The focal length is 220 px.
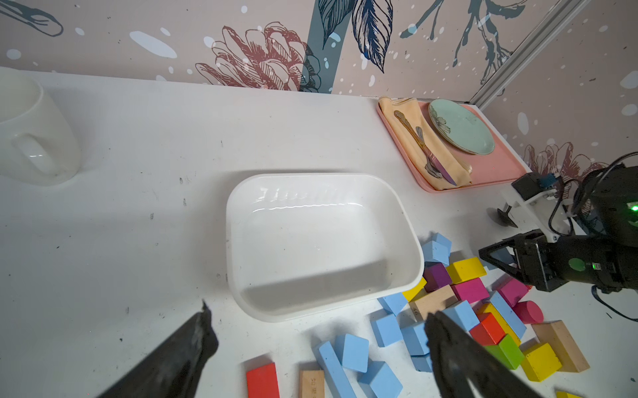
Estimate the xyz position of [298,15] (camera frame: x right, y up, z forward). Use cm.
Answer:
(-3.5, 32.3, 42.9)

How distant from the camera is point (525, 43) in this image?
0.645 metres

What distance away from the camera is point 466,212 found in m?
0.466

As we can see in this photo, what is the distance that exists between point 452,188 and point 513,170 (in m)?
0.281

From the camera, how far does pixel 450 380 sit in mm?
81

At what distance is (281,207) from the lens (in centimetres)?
34.7

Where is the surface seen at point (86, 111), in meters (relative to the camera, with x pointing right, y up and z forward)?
(-0.351, 0.118, 0.339)

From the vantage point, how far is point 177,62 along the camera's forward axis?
1.379ft

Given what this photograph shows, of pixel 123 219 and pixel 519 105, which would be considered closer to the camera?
pixel 123 219

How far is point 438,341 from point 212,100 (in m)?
0.473

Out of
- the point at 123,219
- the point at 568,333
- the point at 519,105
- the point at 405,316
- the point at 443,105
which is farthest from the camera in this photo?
the point at 519,105

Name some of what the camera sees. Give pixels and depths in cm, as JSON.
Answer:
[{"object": "blue blocks", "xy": [352, 351], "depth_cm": 24.8}]

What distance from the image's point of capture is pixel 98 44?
0.364 metres

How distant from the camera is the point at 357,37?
49.9 cm

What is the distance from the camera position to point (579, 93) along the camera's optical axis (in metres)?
0.579

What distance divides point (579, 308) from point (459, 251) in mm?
258

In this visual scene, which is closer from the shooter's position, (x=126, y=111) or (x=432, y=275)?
(x=432, y=275)

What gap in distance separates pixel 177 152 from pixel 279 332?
0.288 m
